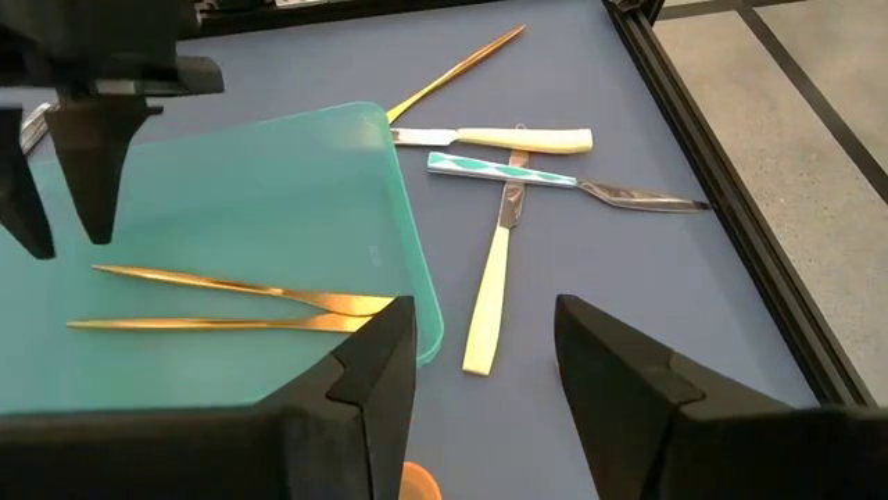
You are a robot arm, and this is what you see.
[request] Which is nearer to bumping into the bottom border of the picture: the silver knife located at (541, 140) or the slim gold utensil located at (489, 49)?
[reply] The silver knife
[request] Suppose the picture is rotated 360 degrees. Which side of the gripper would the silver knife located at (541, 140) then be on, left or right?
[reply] Right
